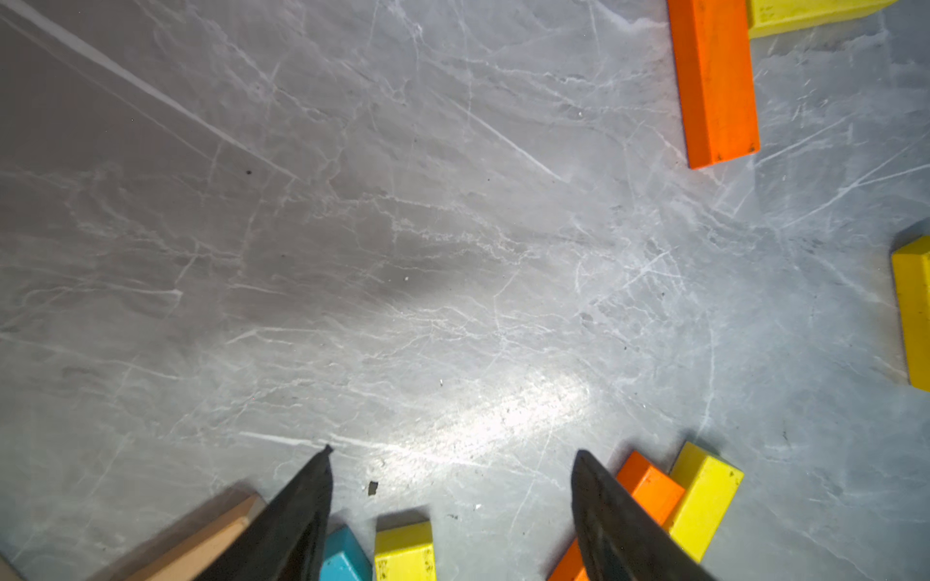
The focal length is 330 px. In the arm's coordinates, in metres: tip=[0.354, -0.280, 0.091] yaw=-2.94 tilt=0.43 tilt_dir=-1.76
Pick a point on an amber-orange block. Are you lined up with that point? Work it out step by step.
Amber-orange block: at (708, 22)
Spot straight below the gripper: (431, 381)
Gap right in the picture ≈ 0.130 m
Gap up in the picture ≈ 0.161 m
Picture right, in the arm's axes = (cos(yaw), sin(yaw)) = (cos(-2.94), sin(-2.94)) = (-0.980, -0.200)
Picture up, in the arm's axes = (-sin(yaw), cos(yaw)) = (0.200, -0.980)
Move = gap right · picture right + gap up · picture up = 0.130 · (-0.980, -0.200) + 0.161 · (0.200, -0.980) = (-0.095, -0.184) m
Target = tip + move = (0.354, -0.280) + (-0.095, -0.184) = (0.259, -0.464) m
Length of the move = √((-0.095)² + (-0.184)²) = 0.207 m
Lined up (within 0.02 m)? 0.207 ≥ 0.02, so no
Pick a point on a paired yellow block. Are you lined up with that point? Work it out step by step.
Paired yellow block: at (405, 559)
Spot straight below the gripper: (431, 381)
Gap right in the picture ≈ -0.015 m
Gap up in the picture ≈ -0.079 m
Picture right, in the arm's axes = (cos(yaw), sin(yaw)) = (cos(-2.94), sin(-2.94)) = (-0.980, -0.200)
Picture up, in the arm's axes = (-sin(yaw), cos(yaw)) = (0.200, -0.980)
Move = gap right · picture right + gap up · picture up = -0.015 · (-0.980, -0.200) + (-0.079) · (0.200, -0.980) = (-0.001, 0.080) m
Target = tip + move = (0.354, -0.280) + (-0.001, 0.080) = (0.353, -0.200) m
Length of the move = √((-0.001)² + 0.080²) = 0.080 m
Lined up (within 0.02 m)? 0.080 ≥ 0.02, so no
